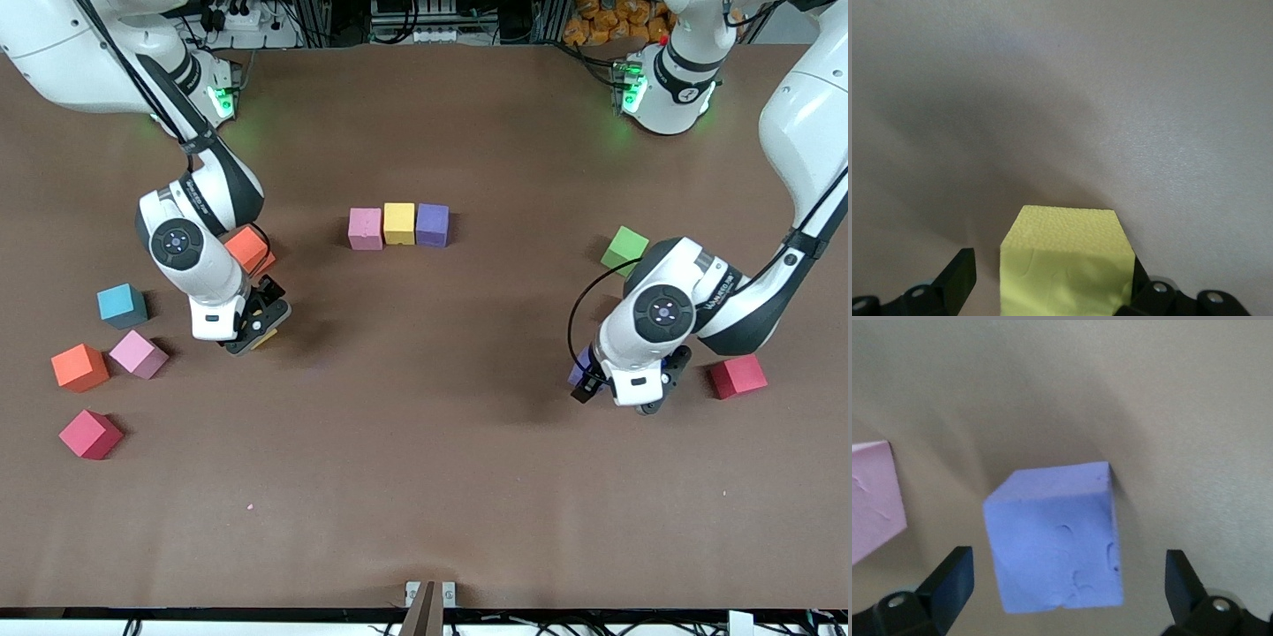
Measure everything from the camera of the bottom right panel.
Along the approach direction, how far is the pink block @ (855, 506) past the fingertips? 2.0 centimeters.
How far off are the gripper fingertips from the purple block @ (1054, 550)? 1.8 centimeters.
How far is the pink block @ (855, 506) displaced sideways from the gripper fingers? Left: 12.2 centimeters.
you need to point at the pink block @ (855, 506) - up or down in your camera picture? Up.
